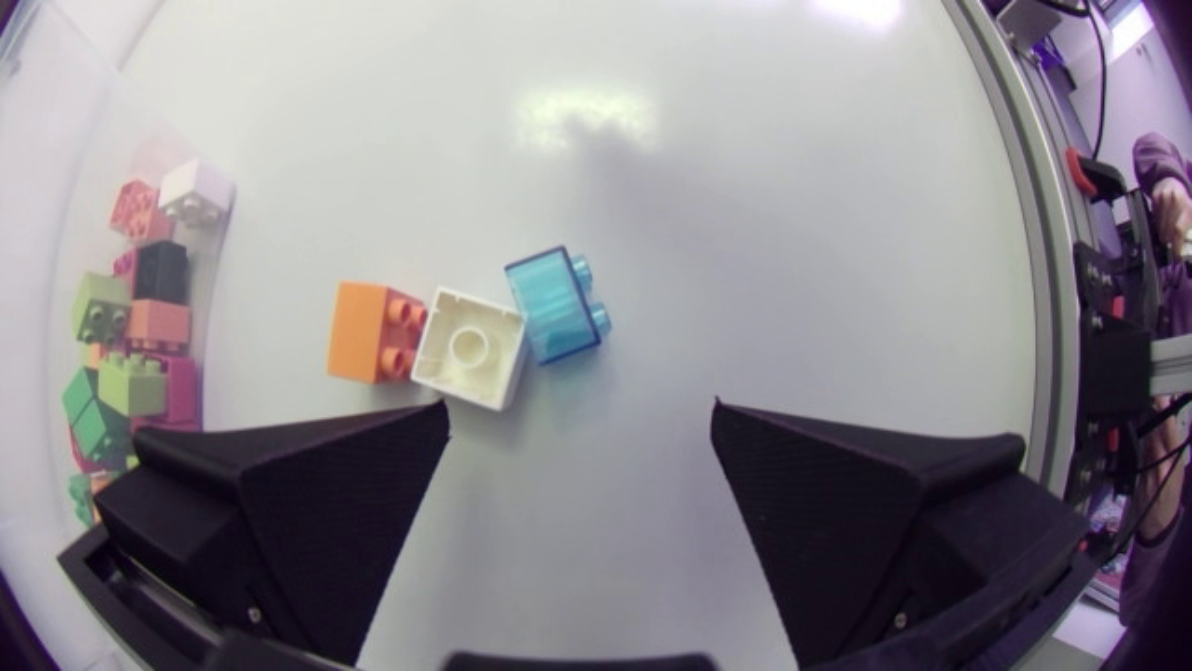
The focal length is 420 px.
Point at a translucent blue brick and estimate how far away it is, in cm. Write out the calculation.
Location: (568, 325)
Endpoints: (541, 254), (576, 351)
Apparent size = √((576 - 541)² + (351 - 254)²) = 103 px
Physical size ≈ 3.0 cm
Distance from the camera = focal length · physical size / apparent size = 420 · 3.0 / 103 = 12.2 cm
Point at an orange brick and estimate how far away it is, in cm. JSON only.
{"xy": [379, 323], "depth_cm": 12.2}
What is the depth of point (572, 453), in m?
0.144
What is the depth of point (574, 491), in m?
0.142
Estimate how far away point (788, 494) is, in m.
0.064
